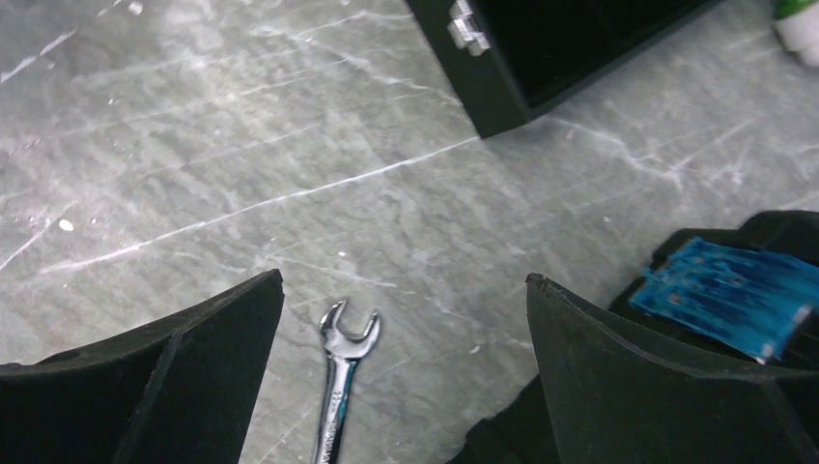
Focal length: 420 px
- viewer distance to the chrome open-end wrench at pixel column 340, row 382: 0.303 meters
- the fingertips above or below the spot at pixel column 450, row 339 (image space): Above
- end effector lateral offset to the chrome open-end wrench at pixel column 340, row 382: Left: 0.050 meters
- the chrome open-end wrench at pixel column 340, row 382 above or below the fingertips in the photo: Below
